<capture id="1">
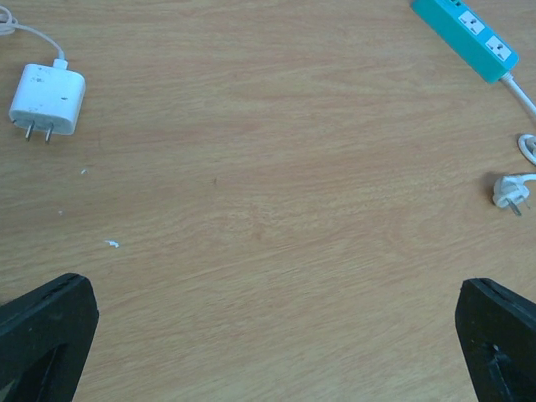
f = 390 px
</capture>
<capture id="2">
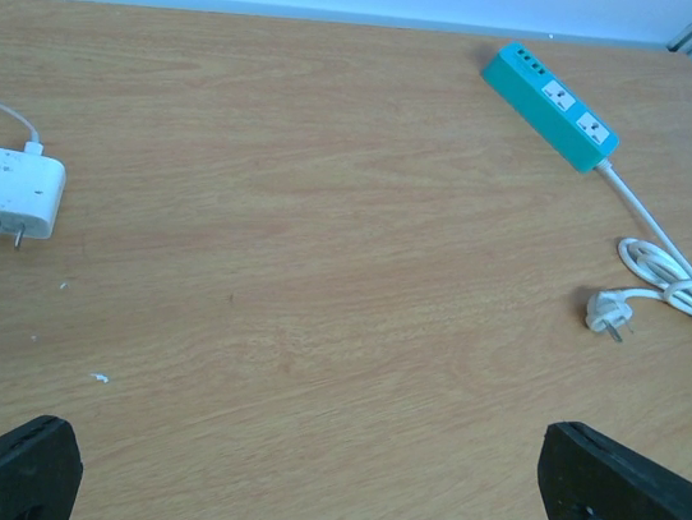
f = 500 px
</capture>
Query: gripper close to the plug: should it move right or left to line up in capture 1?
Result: left
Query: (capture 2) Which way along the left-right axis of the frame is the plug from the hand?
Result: left
